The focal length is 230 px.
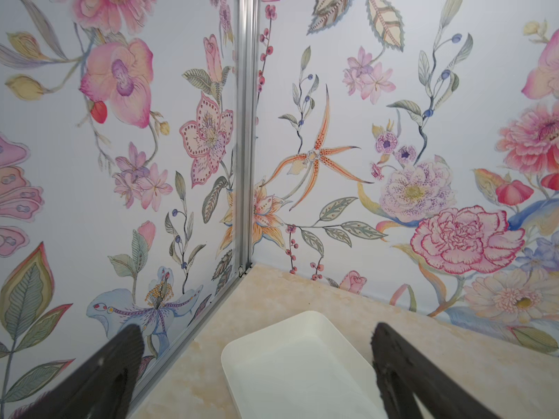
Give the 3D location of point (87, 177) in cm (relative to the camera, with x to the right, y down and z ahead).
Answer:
(-21.4, -3.4, 24.2)

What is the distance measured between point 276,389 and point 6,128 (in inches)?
16.03

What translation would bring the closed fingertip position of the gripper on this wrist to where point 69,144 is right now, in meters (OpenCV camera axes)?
(-0.206, -0.110, 0.124)

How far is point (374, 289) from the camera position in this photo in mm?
560

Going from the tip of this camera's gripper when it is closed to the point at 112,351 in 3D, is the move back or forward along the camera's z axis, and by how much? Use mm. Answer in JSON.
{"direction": "back", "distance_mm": 22}

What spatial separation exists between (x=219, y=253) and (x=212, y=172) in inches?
7.40

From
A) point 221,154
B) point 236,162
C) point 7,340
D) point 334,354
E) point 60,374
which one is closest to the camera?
point 7,340

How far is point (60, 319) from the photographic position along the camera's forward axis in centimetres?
24.2

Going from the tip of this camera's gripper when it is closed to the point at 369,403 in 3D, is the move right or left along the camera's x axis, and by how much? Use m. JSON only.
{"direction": "right", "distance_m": 0.129}

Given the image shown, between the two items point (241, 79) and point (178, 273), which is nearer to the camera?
point (178, 273)

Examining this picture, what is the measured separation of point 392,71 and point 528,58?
0.17 meters

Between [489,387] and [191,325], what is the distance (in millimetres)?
506

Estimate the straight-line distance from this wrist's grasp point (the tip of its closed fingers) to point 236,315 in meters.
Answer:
0.39

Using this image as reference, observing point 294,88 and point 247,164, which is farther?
point 247,164

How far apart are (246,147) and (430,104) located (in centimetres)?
35.3

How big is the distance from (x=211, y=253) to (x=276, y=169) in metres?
0.23

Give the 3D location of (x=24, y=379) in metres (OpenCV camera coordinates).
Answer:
(-0.259, 0.162, 0.218)

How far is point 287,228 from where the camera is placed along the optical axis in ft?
1.94

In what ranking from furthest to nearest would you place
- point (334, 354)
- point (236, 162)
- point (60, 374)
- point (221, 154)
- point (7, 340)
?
point (236, 162) > point (221, 154) > point (334, 354) > point (60, 374) > point (7, 340)

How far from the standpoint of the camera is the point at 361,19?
422 mm

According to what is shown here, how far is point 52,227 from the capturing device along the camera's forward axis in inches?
8.63

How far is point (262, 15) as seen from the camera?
46.8 cm

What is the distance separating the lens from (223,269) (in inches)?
22.81

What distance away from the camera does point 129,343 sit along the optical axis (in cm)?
8.2

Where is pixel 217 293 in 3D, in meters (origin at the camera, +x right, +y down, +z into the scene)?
(-0.154, 0.190, 0.564)

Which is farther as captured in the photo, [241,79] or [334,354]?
[241,79]

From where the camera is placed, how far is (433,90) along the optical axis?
1.381ft
